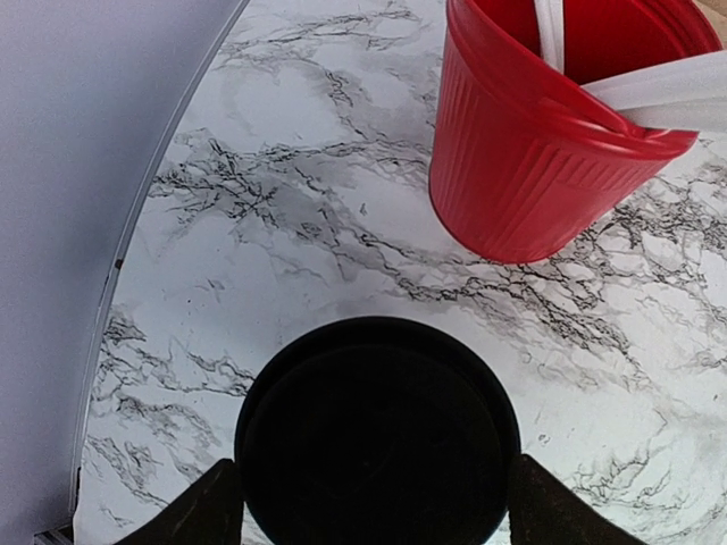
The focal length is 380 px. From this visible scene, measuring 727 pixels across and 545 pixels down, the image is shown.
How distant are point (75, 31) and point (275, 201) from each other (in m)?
0.203

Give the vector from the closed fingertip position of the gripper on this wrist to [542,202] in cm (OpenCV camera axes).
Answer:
(6.8, -8.4, 4.8)

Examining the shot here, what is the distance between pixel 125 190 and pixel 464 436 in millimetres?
304

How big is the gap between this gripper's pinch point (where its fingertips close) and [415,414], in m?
0.021

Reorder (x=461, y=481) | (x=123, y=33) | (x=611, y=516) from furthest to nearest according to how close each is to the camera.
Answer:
(x=123, y=33)
(x=611, y=516)
(x=461, y=481)

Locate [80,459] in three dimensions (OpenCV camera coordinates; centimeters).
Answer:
(-23.1, 14.3, 22.2)

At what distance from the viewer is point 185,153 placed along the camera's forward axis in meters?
0.266

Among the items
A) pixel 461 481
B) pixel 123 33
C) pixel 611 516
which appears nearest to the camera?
pixel 461 481

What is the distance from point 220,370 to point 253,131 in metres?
0.172

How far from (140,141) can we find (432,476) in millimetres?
322

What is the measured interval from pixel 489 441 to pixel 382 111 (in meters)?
0.232

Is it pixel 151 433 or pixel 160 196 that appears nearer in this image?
pixel 151 433

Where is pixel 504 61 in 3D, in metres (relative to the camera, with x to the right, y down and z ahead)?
(0.037, -0.060, 0.090)

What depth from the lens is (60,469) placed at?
0.214 m

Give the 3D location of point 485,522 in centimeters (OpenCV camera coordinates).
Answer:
(3.2, 6.7, 8.8)

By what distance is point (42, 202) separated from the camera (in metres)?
0.191

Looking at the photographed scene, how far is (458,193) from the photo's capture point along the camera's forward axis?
183 mm

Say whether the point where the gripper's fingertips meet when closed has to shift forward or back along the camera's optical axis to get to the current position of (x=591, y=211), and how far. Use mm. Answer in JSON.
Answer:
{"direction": "forward", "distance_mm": 50}

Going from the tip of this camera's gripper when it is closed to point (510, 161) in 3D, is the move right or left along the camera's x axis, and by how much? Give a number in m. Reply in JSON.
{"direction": "right", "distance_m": 0.049}

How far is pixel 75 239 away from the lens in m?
0.226

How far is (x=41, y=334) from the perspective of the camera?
0.663 feet

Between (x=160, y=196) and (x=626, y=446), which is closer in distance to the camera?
(x=626, y=446)

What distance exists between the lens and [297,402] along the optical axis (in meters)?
0.097

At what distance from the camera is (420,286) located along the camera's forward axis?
0.744 feet

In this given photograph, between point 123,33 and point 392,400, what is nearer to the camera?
point 392,400

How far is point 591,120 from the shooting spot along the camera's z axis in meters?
0.086

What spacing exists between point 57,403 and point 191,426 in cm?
12.2
